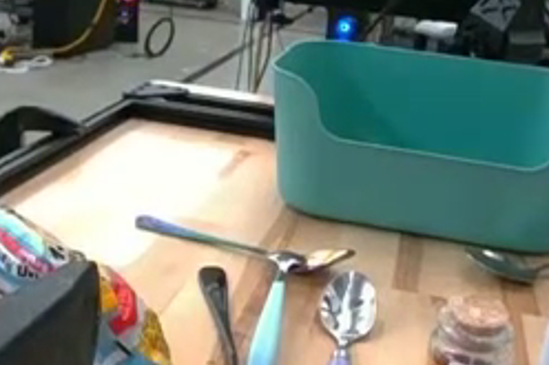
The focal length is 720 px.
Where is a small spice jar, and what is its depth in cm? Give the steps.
Position in the image: (472, 337)
Endpoints: (431, 346), (510, 358)
Apparent size = √((510 - 431)² + (358 - 346)²) = 80 px
True size ≈ 3.9 cm
Distance from the camera = focal length × true size / apparent size = 720 × 3.9 / 80 = 35.1 cm
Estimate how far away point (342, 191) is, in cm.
53.7
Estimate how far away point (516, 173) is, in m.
0.494
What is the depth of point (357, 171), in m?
0.524
